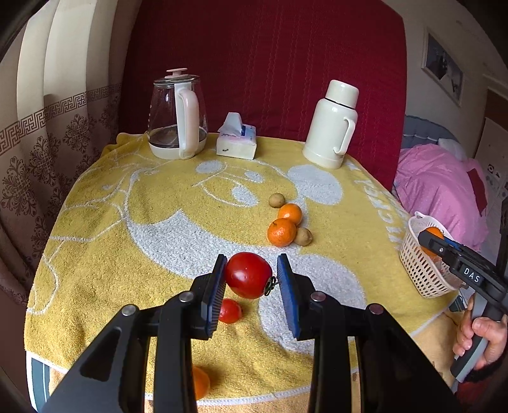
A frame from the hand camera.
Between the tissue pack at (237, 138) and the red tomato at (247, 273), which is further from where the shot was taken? My answer is the tissue pack.
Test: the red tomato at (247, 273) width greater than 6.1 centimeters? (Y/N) N
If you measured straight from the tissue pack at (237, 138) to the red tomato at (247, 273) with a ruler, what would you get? Around 38.6 centimeters.
